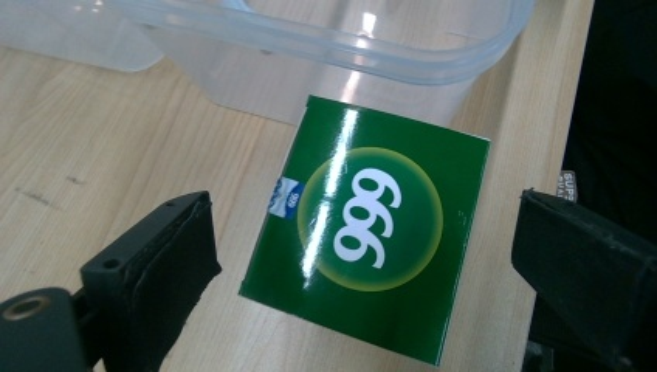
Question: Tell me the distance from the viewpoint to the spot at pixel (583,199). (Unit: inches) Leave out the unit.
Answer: 10.4

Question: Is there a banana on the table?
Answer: No, there is no banana in view.

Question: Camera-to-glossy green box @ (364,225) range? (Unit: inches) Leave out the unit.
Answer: 5.0

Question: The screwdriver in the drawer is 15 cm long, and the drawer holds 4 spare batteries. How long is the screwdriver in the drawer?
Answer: 15 cm

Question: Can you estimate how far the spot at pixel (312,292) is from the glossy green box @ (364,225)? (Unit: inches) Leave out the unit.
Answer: 1.2

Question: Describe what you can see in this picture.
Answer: A shiny flat-topped box with a printed number on it lies on a light wooden surface, near some clear plastic containers. Two dark gripper fingers reach in from the left and right sides. The area beyond the right edge of the surface is dark.

